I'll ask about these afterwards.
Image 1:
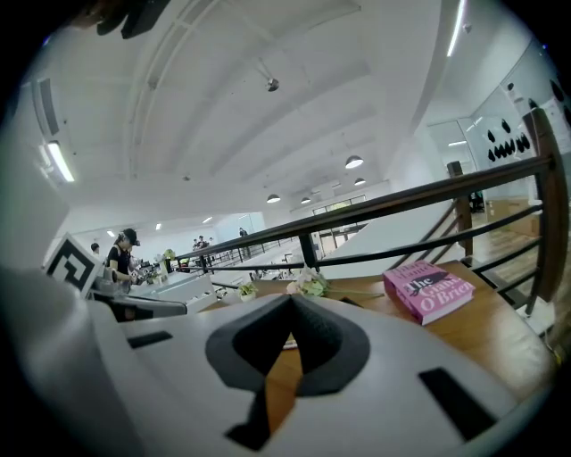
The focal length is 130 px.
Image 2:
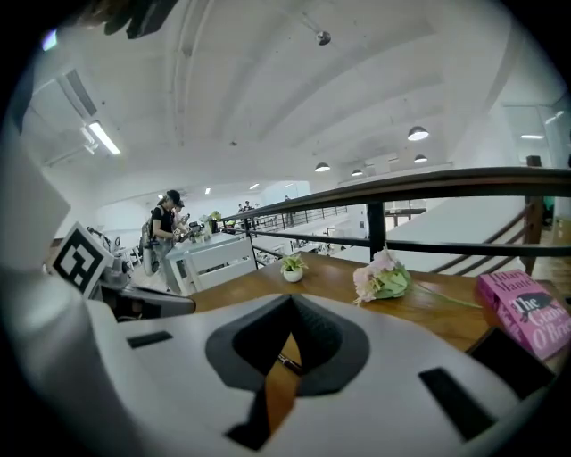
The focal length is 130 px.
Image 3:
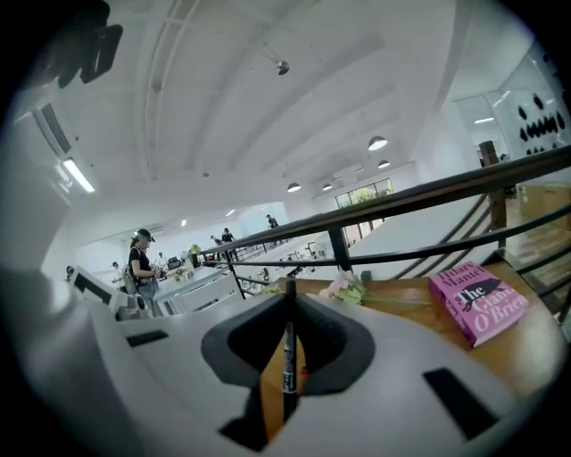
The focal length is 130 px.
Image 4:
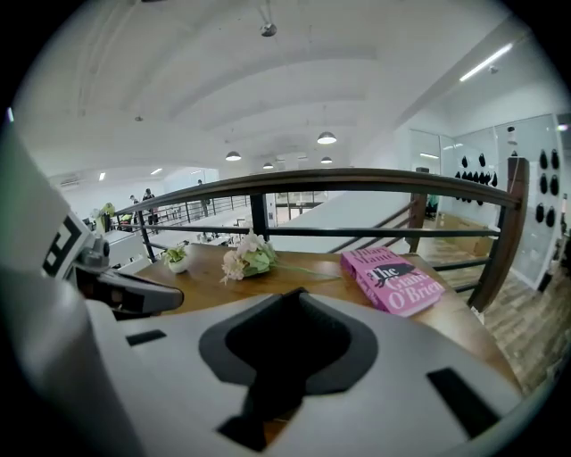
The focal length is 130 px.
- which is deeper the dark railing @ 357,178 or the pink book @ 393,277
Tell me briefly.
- I'd go with the dark railing.
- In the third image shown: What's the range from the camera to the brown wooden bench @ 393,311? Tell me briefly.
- I'd estimate 0.26 metres.
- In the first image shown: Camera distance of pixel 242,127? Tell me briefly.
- I'd estimate 2.71 metres.
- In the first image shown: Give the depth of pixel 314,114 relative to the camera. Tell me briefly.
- Around 2.78 metres.
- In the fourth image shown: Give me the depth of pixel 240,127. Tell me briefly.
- I'd say 3.69 metres.
